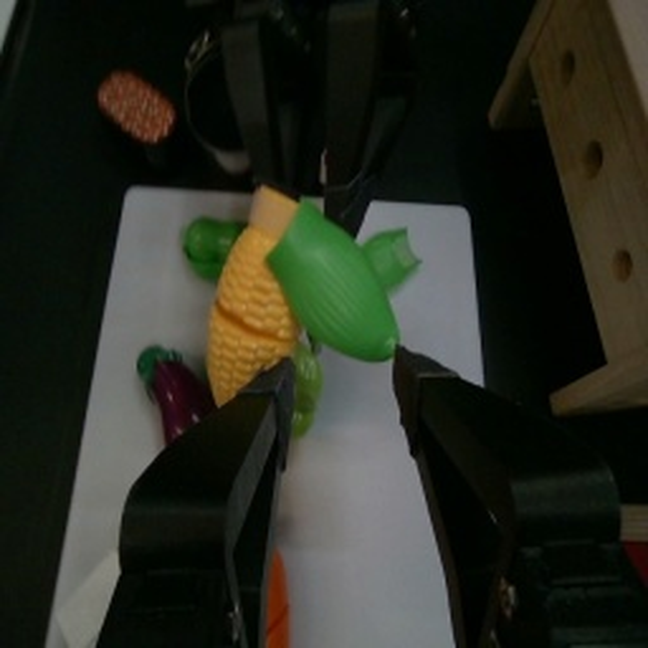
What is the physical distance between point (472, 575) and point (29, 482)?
0.262 m

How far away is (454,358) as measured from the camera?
0.283 metres

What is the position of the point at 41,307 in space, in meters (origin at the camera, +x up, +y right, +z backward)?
(0.008, -0.200, -0.276)

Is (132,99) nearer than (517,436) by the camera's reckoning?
No

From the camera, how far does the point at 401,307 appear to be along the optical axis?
293mm

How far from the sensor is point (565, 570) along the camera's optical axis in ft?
0.226

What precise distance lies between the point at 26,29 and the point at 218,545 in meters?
0.436

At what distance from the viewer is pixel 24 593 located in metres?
0.223

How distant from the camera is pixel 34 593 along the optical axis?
0.733 feet

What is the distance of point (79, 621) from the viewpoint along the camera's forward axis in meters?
0.212

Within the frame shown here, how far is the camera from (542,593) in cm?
6.6

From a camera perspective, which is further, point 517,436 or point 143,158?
point 143,158

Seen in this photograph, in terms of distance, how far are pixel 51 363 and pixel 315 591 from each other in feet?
0.675

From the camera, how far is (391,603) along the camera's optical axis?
0.234 m

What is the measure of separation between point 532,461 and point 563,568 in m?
0.014

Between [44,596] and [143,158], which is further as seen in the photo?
[143,158]

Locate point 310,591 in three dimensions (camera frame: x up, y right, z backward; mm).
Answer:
(-119, -10, -233)

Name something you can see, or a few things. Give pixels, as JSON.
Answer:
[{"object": "broad green husk leaf", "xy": [337, 279]}]
